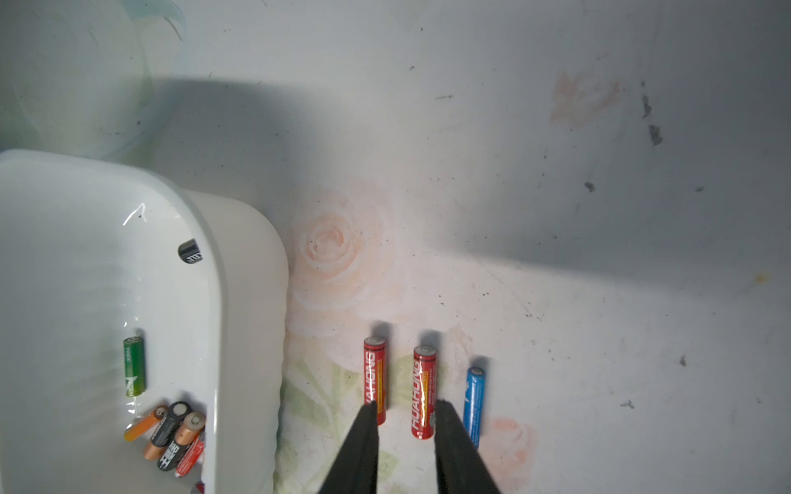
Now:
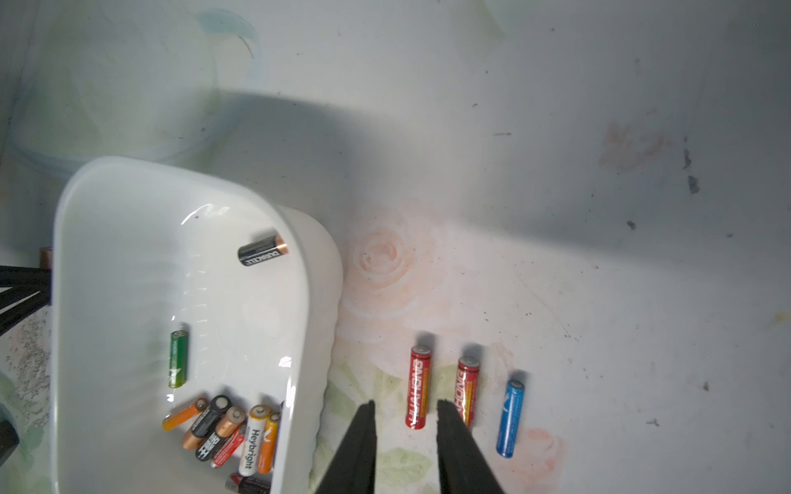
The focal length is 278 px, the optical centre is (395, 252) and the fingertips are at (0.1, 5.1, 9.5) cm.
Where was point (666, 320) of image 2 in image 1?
[634, 290]
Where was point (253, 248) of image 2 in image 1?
[192, 245]
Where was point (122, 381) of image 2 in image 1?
[75, 393]
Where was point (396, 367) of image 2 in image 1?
[353, 361]
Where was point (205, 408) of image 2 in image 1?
[163, 417]
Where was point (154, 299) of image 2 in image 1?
[102, 306]
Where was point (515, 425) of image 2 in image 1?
[478, 415]
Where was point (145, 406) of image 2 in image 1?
[103, 418]
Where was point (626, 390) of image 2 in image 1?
[596, 371]
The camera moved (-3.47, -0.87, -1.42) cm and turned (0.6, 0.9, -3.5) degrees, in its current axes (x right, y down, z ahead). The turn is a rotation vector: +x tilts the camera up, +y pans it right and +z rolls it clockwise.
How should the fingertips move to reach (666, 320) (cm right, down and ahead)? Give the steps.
Match in image 1: (634, 290)
Lens distortion: small
Without the rotation = (634, 290) rotated by (-0.6, -0.9, 3.5) degrees = (624, 307)
Disparity in x = 624 - 666 = -42 px
Pixels from centre = 624 - 395 = 229 px
Depth = (focal length * move right - pixels from centre * move ahead) / disparity = (278 * (-3.47) - 229 * (-1.42)) / (-42) = (-964.66 - (-325.18)) / (-42) = -639.48 / (-42) = 15.2 cm
Right of the camera ~ 14.9 cm
Down from the camera ~ 3.4 cm
From the fingertips = (right, down, depth) - fingertips = (14.9, 3.4, 15.2) - (0.1, 5.1, 9.5) = (14.8, -1.7, 5.7) cm
Between the fingers? no
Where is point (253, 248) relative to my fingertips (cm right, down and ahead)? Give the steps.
Match in image 1: (192, 245)
Lens distortion: small
Without the rotation = (192, 245) rotated by (-0.6, -0.9, 3.5) degrees = (186, 235)
Disparity in x = 186 - 253 = -67 px
Pixels from centre = 186 - 395 = -209 px
Depth = (focal length * move right - pixels from centre * move ahead) / disparity = (278 * (-3.47) - (-209) * (-1.42)) / (-67) = (-964.66 - 296.78) / (-67) = -1261.44 / (-67) = 18.8 cm
Right of the camera = (x - centre x) * depth / focal length = (253 - 395) * 18.8 / 278 = -9.6 cm
Down from the camera = (y - centre y) * depth / focal length = (248 - 252) * 18.8 / 278 = -0.3 cm
From the fingertips = (right, down, depth) - fingertips = (-9.6, -0.3, 18.8) - (0.1, 5.1, 9.5) = (-9.7, -5.4, 9.3) cm
Between the fingers? no
